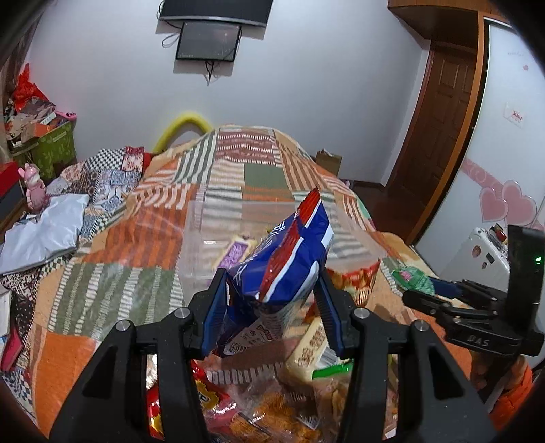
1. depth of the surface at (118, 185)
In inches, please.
I'd estimate 28.1 in.
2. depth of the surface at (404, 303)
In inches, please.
I'd estimate 6.4 in.
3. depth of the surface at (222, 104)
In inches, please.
I'd estimate 52.0 in.
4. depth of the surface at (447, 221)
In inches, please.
I'd estimate 40.2 in.
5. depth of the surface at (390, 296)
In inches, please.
I'd estimate 11.3 in.
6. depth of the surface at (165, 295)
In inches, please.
I'd estimate 9.0 in.
